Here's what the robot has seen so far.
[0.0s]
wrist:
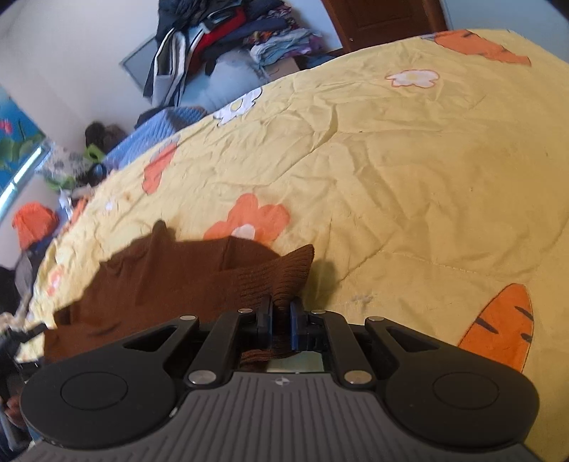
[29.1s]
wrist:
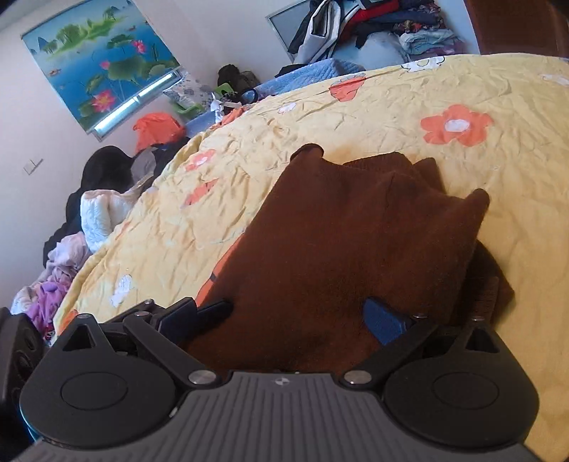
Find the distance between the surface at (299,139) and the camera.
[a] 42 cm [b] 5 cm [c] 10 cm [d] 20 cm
a
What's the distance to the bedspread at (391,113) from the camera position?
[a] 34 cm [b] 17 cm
a
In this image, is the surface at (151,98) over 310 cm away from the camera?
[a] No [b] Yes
a
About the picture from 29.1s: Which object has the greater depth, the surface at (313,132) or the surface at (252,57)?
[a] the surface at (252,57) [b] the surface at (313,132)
a
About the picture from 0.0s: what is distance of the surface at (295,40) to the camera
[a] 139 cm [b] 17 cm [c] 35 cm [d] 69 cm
a
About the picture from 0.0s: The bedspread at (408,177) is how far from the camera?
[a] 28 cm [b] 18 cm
b
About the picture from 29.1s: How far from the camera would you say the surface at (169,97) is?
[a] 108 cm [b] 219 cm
b
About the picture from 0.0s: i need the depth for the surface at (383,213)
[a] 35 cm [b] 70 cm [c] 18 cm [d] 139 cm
c
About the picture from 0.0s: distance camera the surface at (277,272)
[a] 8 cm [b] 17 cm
b
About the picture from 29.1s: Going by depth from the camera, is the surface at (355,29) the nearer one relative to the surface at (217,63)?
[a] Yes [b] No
a
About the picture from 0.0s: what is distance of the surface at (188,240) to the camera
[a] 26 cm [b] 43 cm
a
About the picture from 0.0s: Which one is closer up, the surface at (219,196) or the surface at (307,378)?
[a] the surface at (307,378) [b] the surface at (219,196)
a
